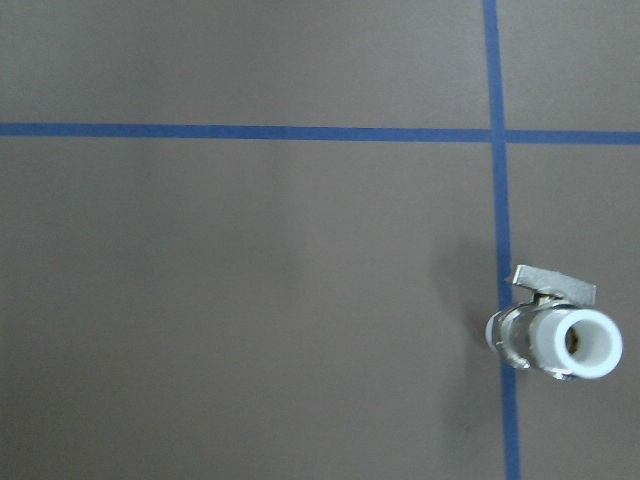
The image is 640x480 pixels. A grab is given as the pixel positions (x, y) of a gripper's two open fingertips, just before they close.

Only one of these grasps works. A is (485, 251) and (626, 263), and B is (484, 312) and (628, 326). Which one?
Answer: B

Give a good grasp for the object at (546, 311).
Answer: [[508, 285], [621, 365]]

